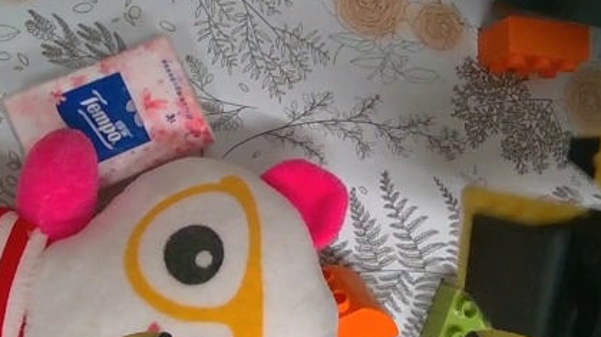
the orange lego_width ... 30 millimetres.
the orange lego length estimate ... 58 millimetres.
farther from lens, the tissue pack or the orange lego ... The orange lego.
